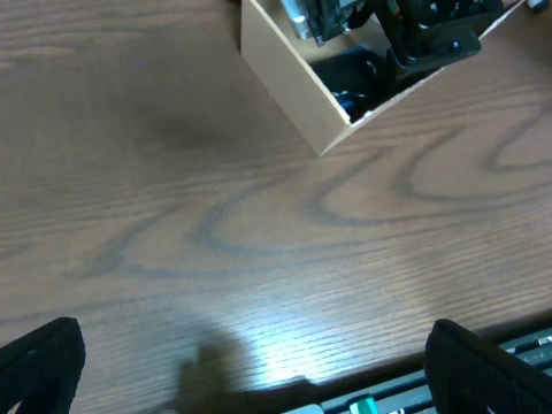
Q: How far does the spot at pixel (383,43) lie from the point of view of this shot? Report lengths in inches. Just the number.
A: 15
Q: Estimate the camera's range to the spot at pixel (327,324). Report lengths in inches. Just the number.
A: 14
Q: does the spot at pixel (329,384) sit closer to the lens than the spot at pixel (504,54) does
(Y/N)
A: Y
Q: Give me the range from the camera to the spot at pixel (445,59). Report lengths in inches. Just the number.
A: 10
Q: Report the depth value at the spot at pixel (168,32). Report lengths in inches. Just the number.
A: 15
Q: Less than 10 inches between the lens and the spot at pixel (112,136)? (Y/N)
A: N
Q: Could you tell me how far apart the spot at pixel (112,136) and the spot at pixel (329,384) really are? Report lengths in inches. Just the number.
A: 12
